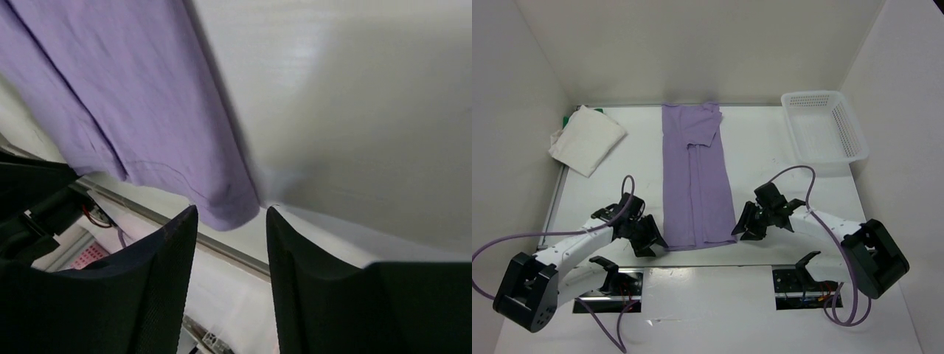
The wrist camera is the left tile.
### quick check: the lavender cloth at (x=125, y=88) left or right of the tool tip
The lavender cloth at (x=125, y=88)? left.

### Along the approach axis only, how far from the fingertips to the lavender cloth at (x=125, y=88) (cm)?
5.7 centimeters more.

